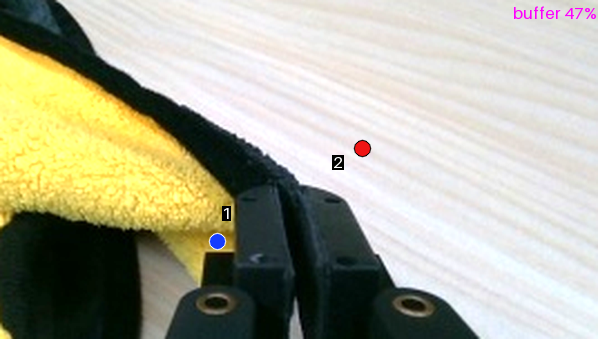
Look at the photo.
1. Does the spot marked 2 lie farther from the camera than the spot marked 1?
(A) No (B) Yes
(B)
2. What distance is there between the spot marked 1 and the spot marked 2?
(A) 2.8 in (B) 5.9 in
(A)
